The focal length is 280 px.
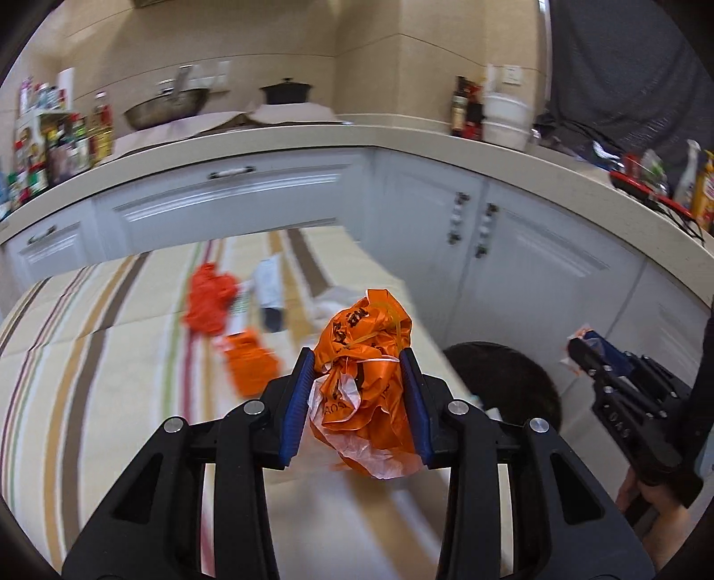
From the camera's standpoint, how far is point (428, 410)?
7.6 cm

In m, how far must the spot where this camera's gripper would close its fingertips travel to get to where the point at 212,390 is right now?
0.141

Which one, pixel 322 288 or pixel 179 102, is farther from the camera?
pixel 179 102

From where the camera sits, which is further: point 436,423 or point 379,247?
point 379,247

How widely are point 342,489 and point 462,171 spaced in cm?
56.6

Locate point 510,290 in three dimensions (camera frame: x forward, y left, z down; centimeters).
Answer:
(48.6, -30.1, 0.4)

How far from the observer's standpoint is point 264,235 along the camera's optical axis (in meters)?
0.444

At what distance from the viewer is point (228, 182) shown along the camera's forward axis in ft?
1.945

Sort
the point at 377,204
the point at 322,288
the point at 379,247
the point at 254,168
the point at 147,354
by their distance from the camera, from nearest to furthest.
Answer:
the point at 147,354 < the point at 322,288 < the point at 254,168 < the point at 377,204 < the point at 379,247

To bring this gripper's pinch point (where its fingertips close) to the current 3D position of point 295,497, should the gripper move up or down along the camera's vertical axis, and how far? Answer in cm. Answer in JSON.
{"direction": "down", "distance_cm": 9.5}

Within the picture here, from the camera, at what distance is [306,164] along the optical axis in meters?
0.671

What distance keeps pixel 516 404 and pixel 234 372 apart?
0.513 metres

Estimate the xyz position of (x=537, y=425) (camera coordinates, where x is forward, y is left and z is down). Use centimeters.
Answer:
(6.1, -5.3, 4.0)

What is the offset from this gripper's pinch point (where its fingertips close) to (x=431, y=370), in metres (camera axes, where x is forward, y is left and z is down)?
(0.094, -0.063, 0.036)

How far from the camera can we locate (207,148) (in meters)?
0.506

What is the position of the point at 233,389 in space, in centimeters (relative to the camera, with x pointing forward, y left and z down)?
(19.5, 10.1, 8.1)

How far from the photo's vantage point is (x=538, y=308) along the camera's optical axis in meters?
0.434

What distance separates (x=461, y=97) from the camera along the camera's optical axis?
73.0 cm

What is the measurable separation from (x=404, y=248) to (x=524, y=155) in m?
0.448

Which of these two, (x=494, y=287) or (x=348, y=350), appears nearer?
(x=348, y=350)

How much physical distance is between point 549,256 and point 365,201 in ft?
1.894

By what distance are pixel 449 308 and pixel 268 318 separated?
0.520m

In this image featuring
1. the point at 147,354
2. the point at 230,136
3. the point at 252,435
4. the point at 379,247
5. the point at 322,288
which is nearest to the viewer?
the point at 252,435

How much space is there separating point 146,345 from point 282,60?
1233 millimetres

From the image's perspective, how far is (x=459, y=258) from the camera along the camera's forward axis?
0.587 m

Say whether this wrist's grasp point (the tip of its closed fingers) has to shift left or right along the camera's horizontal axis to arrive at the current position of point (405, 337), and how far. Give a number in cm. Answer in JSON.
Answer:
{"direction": "right", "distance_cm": 2.2}

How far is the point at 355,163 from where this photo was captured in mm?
740
